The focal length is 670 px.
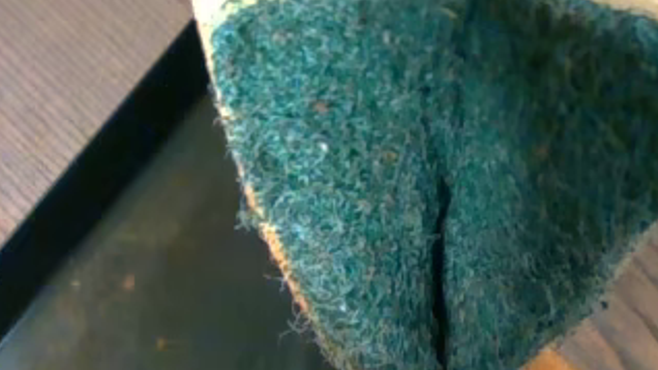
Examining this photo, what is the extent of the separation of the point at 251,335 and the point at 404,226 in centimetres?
23.5

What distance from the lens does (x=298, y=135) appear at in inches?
2.59

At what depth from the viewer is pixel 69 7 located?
0.33 m

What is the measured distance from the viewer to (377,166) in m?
0.07

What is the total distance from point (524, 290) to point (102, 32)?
294 mm

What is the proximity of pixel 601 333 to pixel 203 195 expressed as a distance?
0.18 m

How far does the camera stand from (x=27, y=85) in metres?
0.32

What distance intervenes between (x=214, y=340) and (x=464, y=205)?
242 mm

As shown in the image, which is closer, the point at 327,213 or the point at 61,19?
the point at 327,213

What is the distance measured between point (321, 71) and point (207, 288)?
24.4cm

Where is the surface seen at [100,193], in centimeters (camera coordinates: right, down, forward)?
(-9.2, 0.3, 29.4)

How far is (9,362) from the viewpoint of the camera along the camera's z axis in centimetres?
30.0

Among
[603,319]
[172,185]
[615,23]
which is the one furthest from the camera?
[172,185]

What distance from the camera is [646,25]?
0.06 metres

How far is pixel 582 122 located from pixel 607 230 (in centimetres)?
1.1

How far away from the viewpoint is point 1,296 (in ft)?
0.94

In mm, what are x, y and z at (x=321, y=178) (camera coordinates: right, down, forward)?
(0, -1, 67)

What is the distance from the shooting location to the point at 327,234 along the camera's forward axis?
6.9 centimetres

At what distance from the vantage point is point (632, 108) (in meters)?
0.06

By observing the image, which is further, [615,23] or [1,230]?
[1,230]

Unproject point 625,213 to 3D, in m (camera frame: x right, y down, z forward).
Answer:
(0.028, 0.003, 0.061)

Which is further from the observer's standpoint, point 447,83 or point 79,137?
point 79,137

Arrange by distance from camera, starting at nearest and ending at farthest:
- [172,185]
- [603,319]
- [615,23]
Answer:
[615,23]
[603,319]
[172,185]
